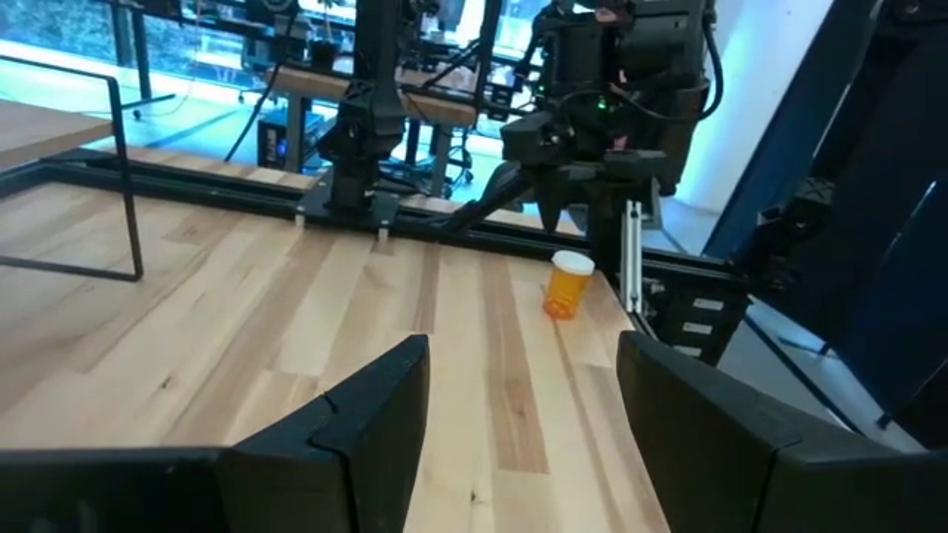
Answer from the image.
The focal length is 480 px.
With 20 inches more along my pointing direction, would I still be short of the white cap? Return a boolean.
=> false
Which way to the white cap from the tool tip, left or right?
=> right
